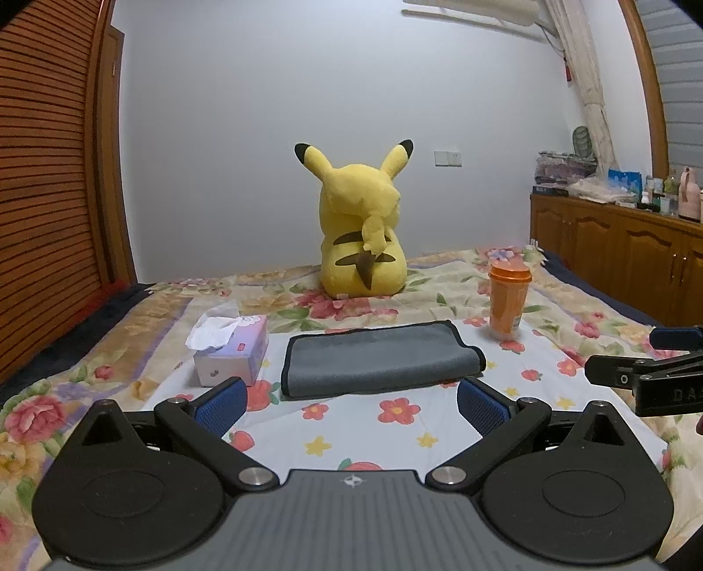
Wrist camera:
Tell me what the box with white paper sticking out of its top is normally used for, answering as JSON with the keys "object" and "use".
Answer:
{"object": "tissue box", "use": "holding and dispensing paper tissues"}
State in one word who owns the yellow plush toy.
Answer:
Unknown
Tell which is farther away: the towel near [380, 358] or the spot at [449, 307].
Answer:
the spot at [449, 307]
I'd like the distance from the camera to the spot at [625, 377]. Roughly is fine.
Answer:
about 14 cm
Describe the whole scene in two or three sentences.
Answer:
A bed with a floral cover has a white patterned cloth laid on it, holding a tissue box, a folded grey cloth with dark edging and an orange-lidded cup. A large yellow plush toy sits behind them with its back to the camera, in front of a plain pale wall. Wooden cabinets with assorted items on top stand to the right, and a black gripper is in the foreground.
